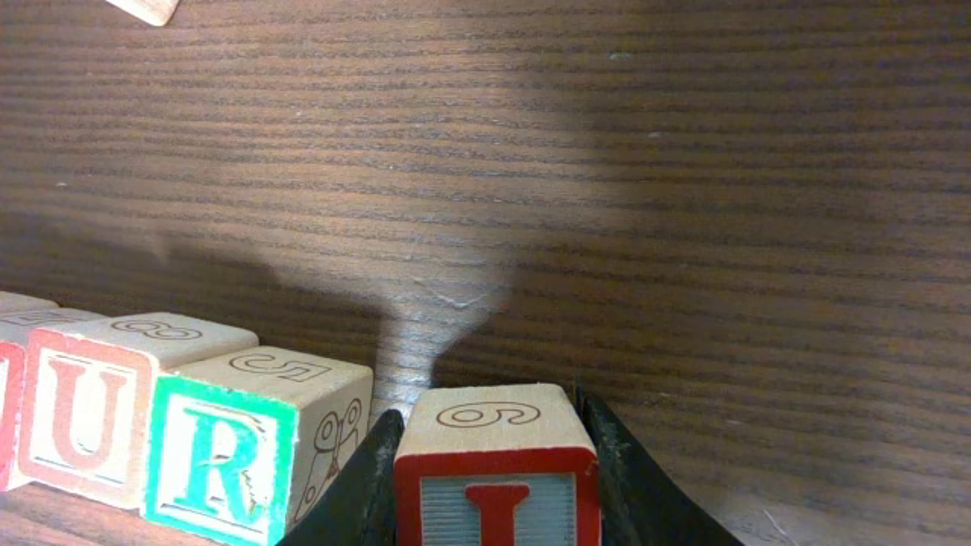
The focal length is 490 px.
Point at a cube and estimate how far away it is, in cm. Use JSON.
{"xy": [99, 361], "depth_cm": 9.1}
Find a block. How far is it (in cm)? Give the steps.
Position in the image: (496, 454)
Endpoints: (395, 464), (597, 464)
Size in pixels = 597 - 395 = 202 px
True size ~ 3.0 cm
Depth = focal length * true size / size in pixels = 490 * 3.0 / 202 = 7.3 cm
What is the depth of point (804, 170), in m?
0.092
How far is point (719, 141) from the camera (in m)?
0.095
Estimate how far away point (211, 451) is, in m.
0.086
